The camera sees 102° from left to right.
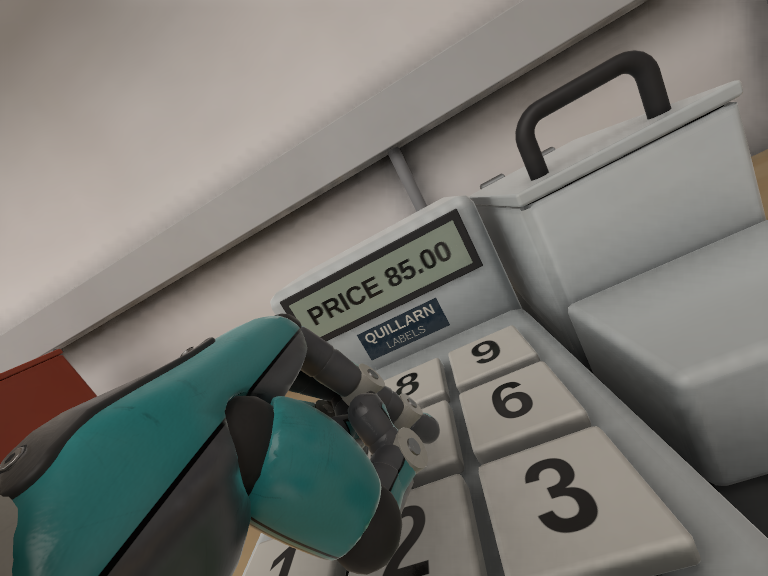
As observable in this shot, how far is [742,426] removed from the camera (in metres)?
0.104

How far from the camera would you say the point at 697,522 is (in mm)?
77

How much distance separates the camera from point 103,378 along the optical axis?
56.3cm

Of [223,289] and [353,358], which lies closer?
[353,358]

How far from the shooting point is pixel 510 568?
80mm

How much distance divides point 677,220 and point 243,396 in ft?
0.706

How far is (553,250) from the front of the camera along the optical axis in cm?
17.1

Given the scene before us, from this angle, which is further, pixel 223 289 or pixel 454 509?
pixel 223 289

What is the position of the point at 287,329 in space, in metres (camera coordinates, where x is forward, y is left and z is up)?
(0.080, 0.025, -0.011)

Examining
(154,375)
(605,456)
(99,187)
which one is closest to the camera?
(154,375)

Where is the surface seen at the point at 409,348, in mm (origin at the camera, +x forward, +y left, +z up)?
(248, -20, -49)

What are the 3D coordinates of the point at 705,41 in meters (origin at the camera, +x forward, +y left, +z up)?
(0.364, -0.378, 0.290)

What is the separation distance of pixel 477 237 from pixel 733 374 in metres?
0.144

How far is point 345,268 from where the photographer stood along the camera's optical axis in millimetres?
232

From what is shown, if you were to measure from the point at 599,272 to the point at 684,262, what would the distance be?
0.119 feet

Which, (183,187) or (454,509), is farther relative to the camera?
(183,187)

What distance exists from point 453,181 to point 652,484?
1.295ft

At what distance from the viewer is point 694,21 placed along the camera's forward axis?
0.360 m

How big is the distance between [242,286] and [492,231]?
0.395 metres

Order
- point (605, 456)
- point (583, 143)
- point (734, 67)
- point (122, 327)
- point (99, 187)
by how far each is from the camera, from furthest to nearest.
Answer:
point (122, 327) > point (99, 187) > point (734, 67) > point (583, 143) > point (605, 456)

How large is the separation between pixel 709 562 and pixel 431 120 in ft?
1.302

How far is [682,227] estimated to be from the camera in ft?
0.534

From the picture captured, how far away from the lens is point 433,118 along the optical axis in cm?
36.8
